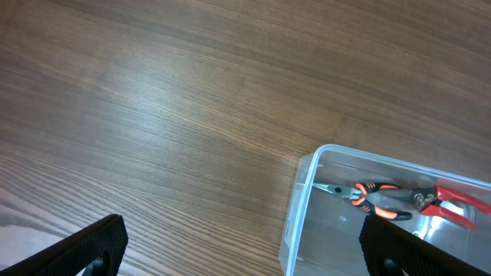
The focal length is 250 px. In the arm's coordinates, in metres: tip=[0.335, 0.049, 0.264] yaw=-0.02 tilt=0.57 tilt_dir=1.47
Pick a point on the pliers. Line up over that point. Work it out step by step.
Pliers: pixel (425, 198)
Where the gripper would land: (235, 182)
Gap right in the image: about 0.275 m
Gap up in the image: about -0.020 m
Image right, in the arm's axes = (cos(yaw), sin(yaw)) = (cos(-0.02), sin(-0.02)) = (1.000, -0.020)
Image up, in the arm's axes = (-sin(yaw), cos(yaw)) = (0.020, 1.000)
Move = gap right * image right + gap up * image up = 0.275 * (1.000, -0.020) + (-0.020) * (0.020, 1.000) = (0.275, -0.026) m
New position = tip + move = (0.335, 0.049) + (0.275, -0.026) = (0.610, 0.023) m
Length of the move = sqrt(0.275^2 + (-0.026)^2) = 0.276 m
Lined up before the move (within 0.02 m)? 0.276 >= 0.02, so no
